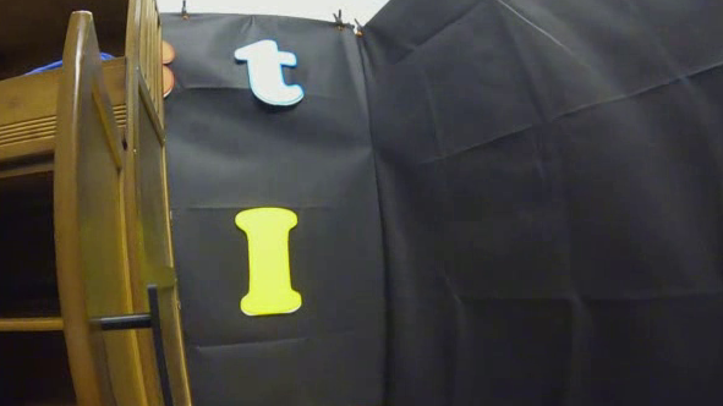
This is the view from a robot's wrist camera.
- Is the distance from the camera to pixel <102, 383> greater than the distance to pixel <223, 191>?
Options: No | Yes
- No
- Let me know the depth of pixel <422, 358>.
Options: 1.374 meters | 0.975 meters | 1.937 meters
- 0.975 meters
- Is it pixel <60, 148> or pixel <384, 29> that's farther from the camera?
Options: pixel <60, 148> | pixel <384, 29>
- pixel <384, 29>
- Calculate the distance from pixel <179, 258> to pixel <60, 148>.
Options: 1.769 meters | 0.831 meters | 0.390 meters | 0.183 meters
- 0.831 meters
